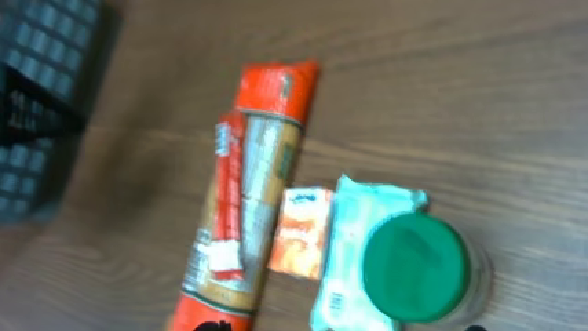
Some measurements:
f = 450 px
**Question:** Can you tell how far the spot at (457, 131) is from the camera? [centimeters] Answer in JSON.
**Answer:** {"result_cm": 35.0}

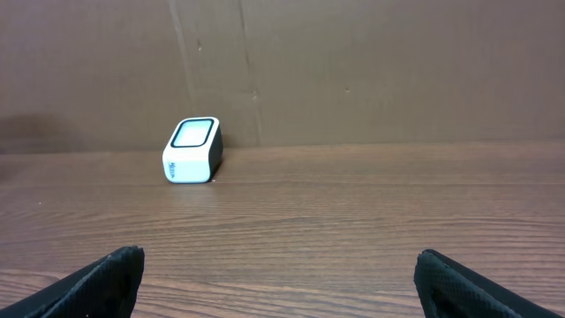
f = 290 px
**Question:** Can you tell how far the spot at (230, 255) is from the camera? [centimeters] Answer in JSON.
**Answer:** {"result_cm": 35.4}

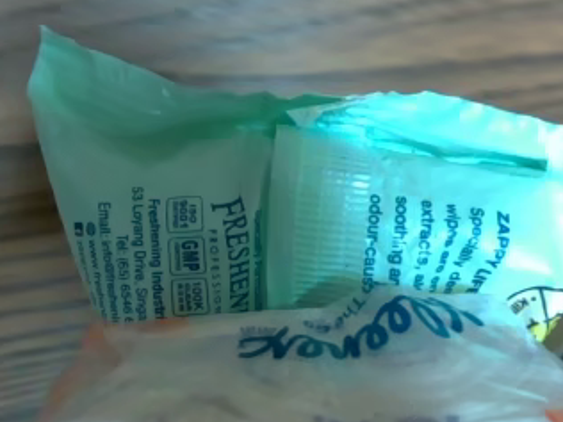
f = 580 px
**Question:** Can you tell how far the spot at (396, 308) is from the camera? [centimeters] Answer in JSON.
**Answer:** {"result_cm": 7.7}

